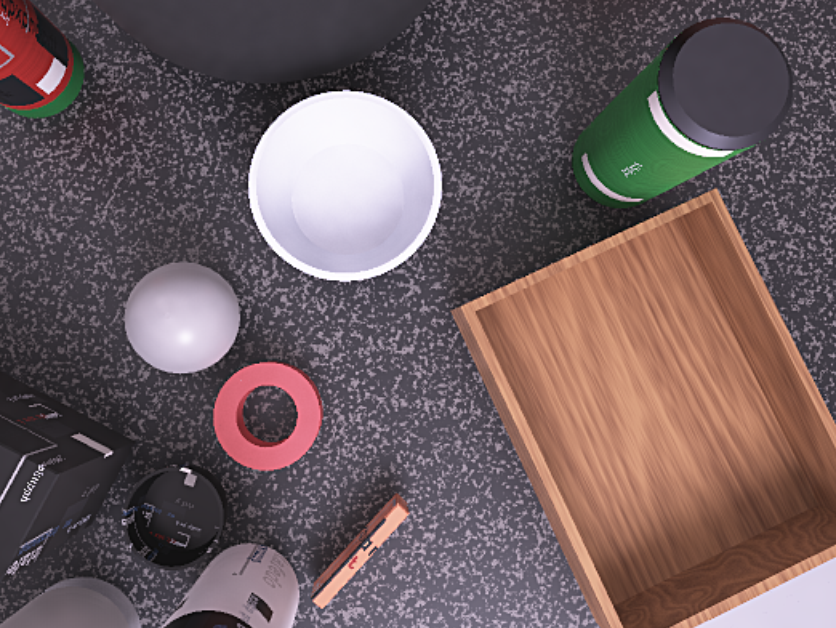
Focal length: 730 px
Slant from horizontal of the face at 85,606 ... 90 deg
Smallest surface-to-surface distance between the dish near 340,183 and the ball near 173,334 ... 1.2 inches
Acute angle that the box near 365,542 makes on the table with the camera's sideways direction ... 47 deg
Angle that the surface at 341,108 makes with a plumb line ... 15 deg
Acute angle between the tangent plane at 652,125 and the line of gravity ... 0 deg
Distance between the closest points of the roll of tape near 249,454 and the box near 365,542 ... 2.0 inches
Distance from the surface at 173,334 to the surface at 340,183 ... 4.8 inches
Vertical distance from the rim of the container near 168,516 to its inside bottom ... 0.8 inches
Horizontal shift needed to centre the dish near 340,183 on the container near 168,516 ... 7.4 inches
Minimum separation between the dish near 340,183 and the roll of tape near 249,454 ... 2.0 inches
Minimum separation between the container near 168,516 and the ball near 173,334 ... 1.8 inches
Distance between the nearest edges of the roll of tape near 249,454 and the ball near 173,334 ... 0.4 inches
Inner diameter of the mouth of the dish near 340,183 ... 3.5 inches
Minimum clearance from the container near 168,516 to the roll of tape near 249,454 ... 0.6 inches
